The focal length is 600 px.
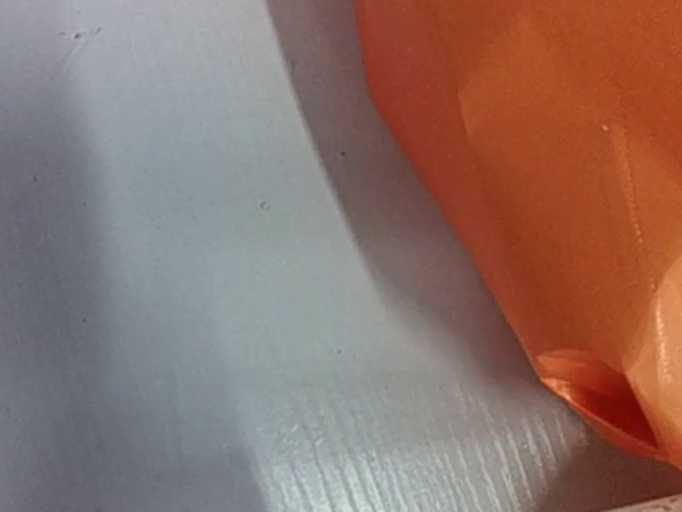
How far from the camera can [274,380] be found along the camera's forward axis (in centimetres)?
13.7

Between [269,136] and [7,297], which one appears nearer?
[7,297]

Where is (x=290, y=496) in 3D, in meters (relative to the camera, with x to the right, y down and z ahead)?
(-0.011, 0.056, 0.133)

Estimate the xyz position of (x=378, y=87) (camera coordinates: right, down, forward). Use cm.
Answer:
(1.0, -4.3, 15.1)

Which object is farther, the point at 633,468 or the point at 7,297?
the point at 633,468

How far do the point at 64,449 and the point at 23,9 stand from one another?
11.6 centimetres

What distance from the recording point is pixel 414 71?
13.0 cm

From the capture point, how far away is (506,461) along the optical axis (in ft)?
0.48

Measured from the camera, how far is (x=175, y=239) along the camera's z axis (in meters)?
0.14

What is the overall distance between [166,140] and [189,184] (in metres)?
0.01

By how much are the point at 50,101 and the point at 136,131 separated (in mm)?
25

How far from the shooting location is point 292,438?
0.444 feet

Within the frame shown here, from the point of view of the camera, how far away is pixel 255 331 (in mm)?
138

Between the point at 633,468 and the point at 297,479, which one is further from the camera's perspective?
the point at 633,468

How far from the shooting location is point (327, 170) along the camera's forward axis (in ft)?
0.49

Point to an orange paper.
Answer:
(624, 156)

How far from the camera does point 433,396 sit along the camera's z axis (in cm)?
14.6

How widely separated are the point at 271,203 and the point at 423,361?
5.4 cm
